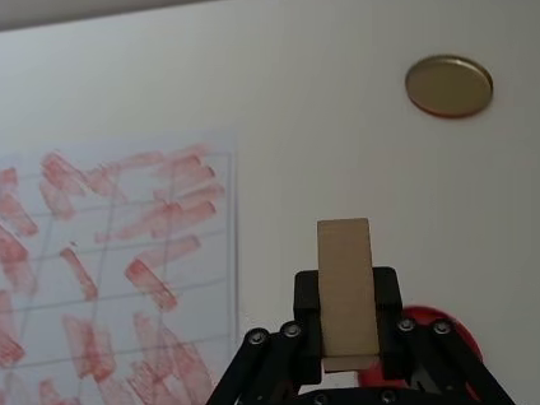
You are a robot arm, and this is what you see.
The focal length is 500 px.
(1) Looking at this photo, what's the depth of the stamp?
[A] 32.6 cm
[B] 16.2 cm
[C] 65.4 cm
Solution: [B]
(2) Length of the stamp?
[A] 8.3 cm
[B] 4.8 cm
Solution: [B]
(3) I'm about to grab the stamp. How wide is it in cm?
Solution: 1.8 cm
